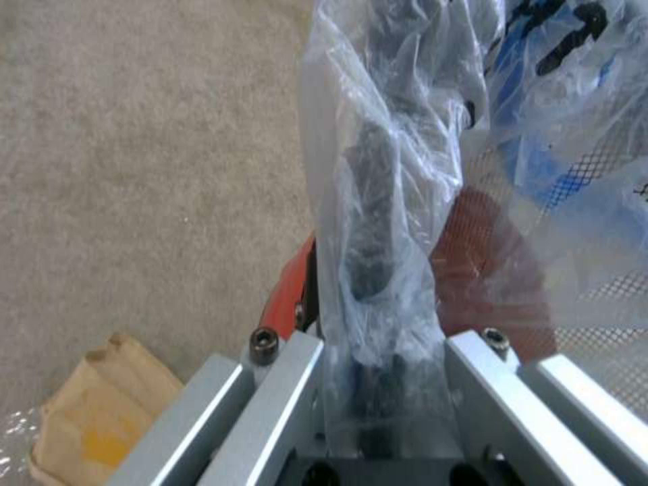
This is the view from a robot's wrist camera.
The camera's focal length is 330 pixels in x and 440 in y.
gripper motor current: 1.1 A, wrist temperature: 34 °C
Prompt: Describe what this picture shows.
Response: A metal gripper is around a crumpled clear plastic bag above a beige carpet, with a mesh container holding more plastic on the right and a crumpled brown paper-like item at the lower left.

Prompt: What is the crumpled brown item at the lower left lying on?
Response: The beige carpet

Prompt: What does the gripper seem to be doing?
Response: Picking up a clear plastic bag

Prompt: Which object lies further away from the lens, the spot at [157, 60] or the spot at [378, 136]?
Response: spot at [157, 60]

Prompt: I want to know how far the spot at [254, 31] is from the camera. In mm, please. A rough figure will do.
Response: 739

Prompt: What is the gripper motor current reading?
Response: 1.1 A

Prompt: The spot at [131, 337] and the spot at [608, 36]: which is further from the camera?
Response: spot at [131, 337]

